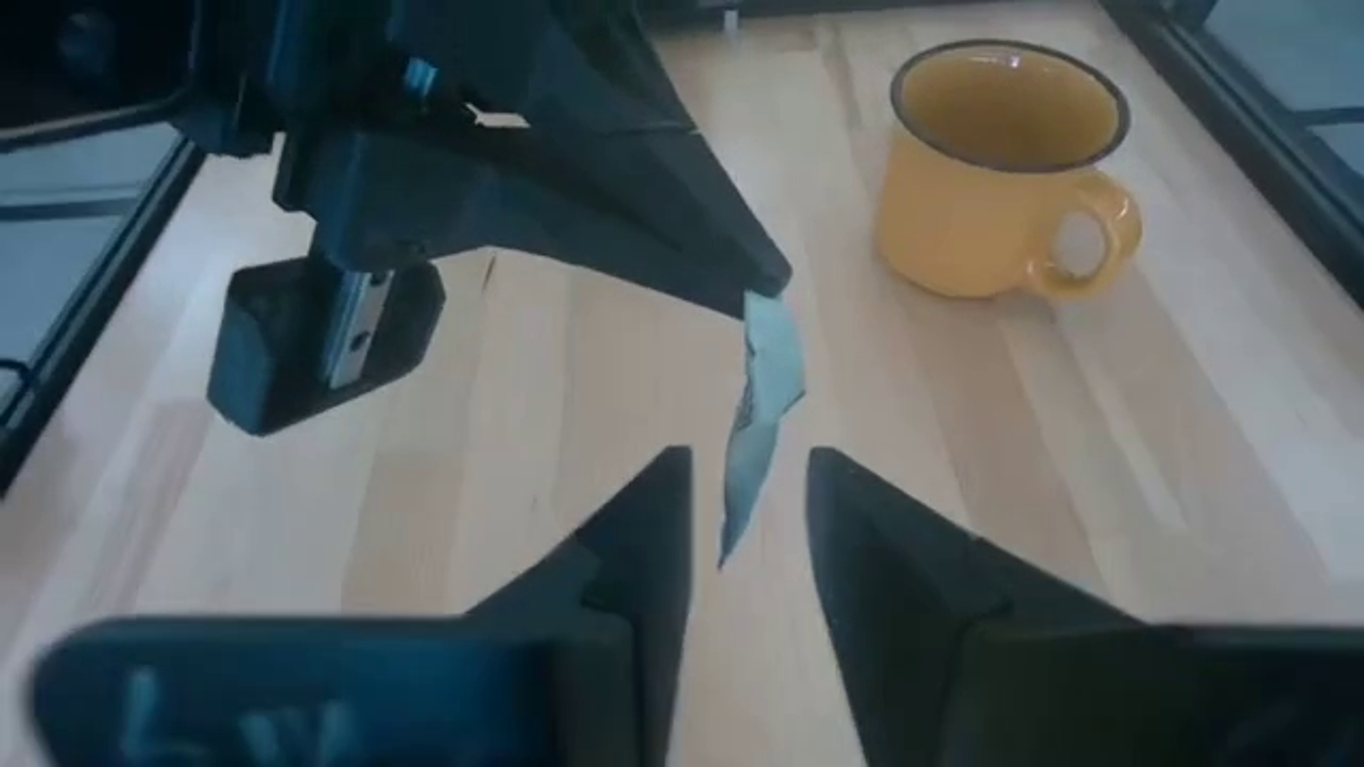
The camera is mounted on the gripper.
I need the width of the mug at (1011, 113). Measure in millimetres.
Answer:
Maybe 96 mm.
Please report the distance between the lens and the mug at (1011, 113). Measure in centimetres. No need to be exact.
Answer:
I'd say 36 cm.
